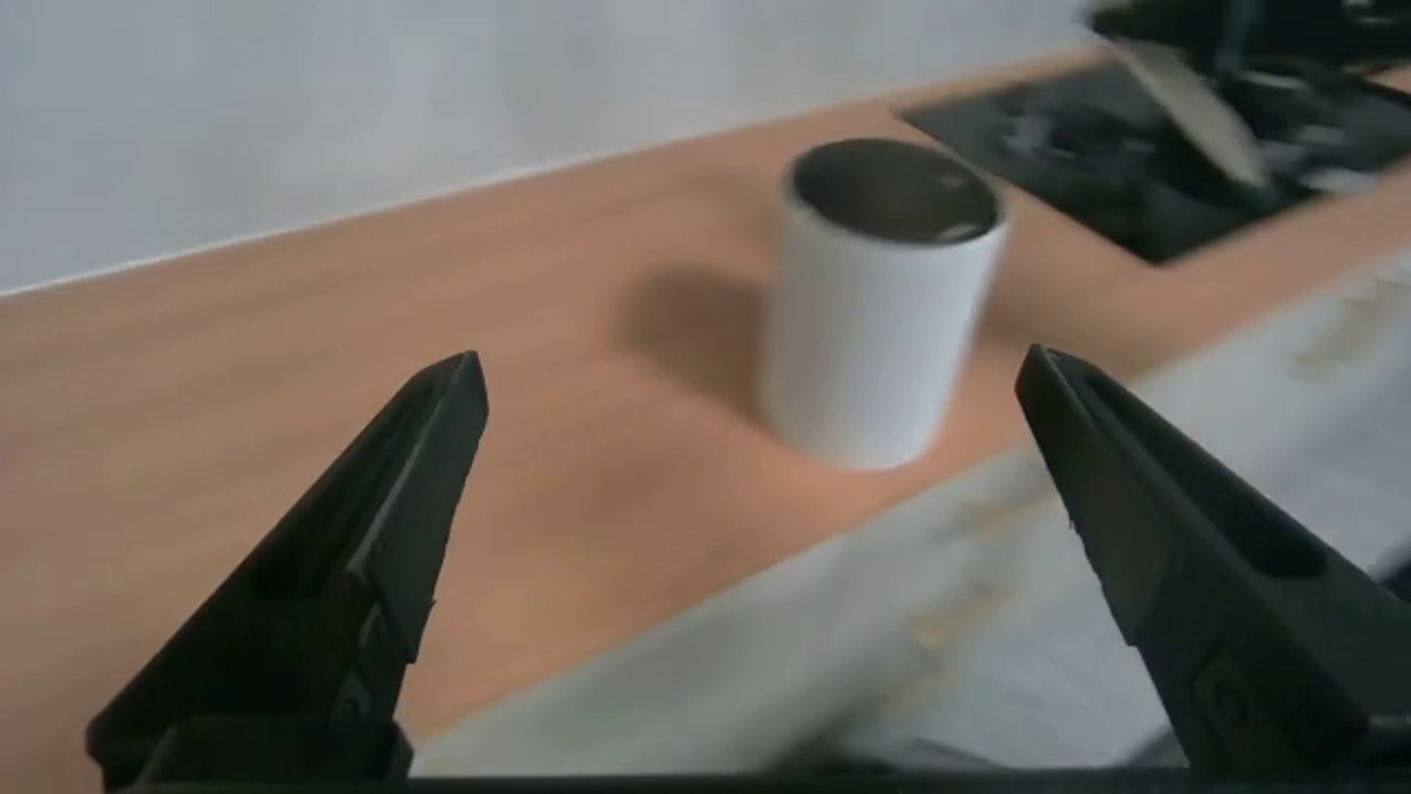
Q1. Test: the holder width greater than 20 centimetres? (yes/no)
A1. No

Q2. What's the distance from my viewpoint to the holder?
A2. 47.9 centimetres

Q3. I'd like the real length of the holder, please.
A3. 24.8 centimetres

